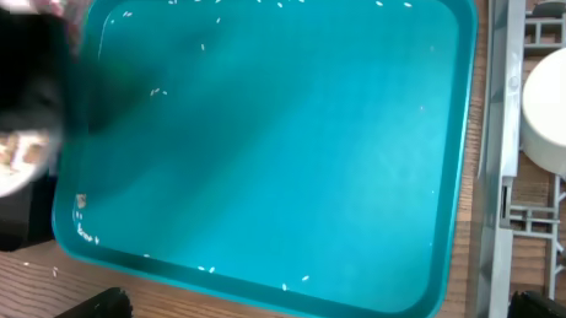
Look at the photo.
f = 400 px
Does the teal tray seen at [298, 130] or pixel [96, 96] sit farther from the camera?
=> pixel [96, 96]
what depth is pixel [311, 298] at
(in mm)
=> 342
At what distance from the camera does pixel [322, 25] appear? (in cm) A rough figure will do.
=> 37
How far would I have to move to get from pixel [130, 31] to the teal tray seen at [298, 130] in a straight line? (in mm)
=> 230
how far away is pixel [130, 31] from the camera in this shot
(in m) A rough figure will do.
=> 0.45
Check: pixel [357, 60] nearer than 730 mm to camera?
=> Yes
